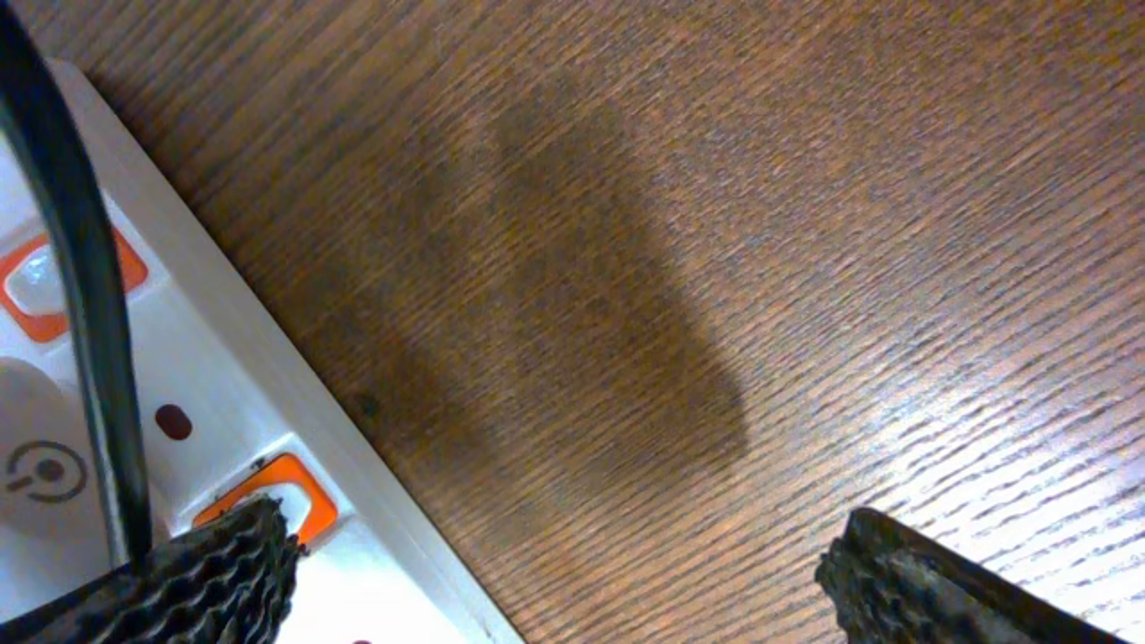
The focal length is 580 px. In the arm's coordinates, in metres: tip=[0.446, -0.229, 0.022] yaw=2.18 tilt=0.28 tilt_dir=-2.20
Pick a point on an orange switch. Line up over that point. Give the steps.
Orange switch: pixel (283, 473)
Going straight down, the gripper lands at: (580, 462)
Offset right in the picture ~ -0.053 m
Offset up in the picture ~ 0.004 m
Picture right, in the arm's axes = (cos(yaw), sin(yaw)) = (cos(2.18), sin(2.18)) = (-0.572, 0.820)
Picture up, in the arm's axes = (-sin(yaw), cos(yaw)) = (-0.820, -0.572)
Move = offset right * picture right + offset up * picture up = -0.053 * (-0.572, 0.820) + 0.004 * (-0.820, -0.572) = (0.027, -0.046) m
New position = tip + move = (0.446, -0.229) + (0.027, -0.046) = (0.473, -0.275) m
Length of the move = sqrt(0.027**2 + (-0.046)**2) = 0.053 m
Already lined up (within 0.02 m)? 0.053 >= 0.02, so no
